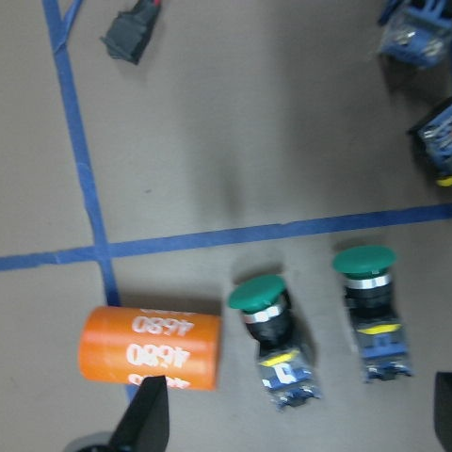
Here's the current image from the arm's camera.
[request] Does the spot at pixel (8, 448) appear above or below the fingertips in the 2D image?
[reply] below
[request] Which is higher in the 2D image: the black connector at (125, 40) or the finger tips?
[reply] the black connector at (125, 40)
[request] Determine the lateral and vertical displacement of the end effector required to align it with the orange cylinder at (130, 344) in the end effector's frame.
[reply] left by 9.1 centimetres and down by 2.2 centimetres
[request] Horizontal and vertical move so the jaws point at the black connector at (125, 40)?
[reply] left by 9.3 centimetres and up by 15.4 centimetres
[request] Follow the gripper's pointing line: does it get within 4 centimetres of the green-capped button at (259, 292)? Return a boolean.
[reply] true
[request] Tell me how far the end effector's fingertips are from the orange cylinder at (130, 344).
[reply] 13.3 centimetres
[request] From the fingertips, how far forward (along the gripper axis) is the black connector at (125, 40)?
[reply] 10.9 centimetres
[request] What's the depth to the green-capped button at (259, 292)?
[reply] 26.3 centimetres
